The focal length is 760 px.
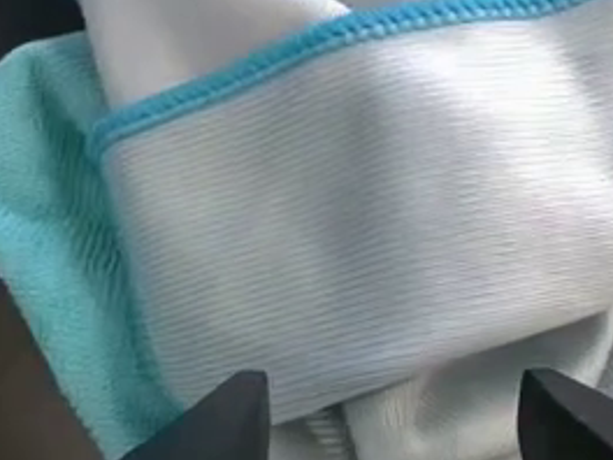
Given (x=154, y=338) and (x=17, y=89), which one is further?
(x=17, y=89)

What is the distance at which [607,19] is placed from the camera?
0.400ft

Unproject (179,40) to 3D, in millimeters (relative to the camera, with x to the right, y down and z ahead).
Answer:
(-23, -35, 143)

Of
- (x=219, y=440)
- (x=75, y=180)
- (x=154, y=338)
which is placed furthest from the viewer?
(x=75, y=180)

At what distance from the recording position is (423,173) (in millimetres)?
120

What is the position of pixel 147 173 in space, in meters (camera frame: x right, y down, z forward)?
(-0.029, -0.010, 0.142)

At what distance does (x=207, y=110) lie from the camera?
13.7 centimetres

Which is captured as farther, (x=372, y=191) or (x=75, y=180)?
(x=75, y=180)

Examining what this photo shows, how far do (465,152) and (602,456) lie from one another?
5.6 cm

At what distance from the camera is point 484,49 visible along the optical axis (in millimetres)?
124

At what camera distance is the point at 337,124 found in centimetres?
12.6

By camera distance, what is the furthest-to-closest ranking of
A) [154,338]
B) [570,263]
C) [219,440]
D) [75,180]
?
[75,180] > [154,338] > [570,263] > [219,440]

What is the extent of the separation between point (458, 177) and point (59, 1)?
0.15 meters

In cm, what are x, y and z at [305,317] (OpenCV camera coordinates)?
(0.0, 1.4, 12.3)

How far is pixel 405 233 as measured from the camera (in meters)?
0.12

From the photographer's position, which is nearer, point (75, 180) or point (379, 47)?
point (379, 47)

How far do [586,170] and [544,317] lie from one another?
24mm

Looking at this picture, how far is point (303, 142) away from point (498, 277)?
0.04 meters

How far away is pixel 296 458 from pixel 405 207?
0.05 m

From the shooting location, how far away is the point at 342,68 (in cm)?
12.7

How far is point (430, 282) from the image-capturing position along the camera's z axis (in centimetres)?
11.5

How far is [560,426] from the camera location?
0.09 metres

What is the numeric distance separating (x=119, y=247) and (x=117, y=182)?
2.0cm
